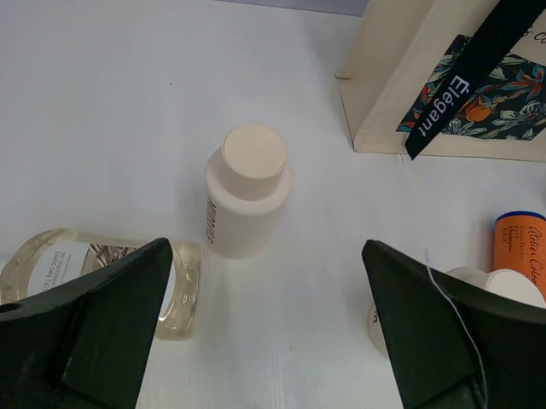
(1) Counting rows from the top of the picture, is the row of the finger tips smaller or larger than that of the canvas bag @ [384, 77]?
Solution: larger
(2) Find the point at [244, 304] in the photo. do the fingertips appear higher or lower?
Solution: higher
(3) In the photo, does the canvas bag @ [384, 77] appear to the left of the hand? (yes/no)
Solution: no
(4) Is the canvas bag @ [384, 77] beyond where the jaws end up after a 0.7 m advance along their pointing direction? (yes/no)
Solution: no
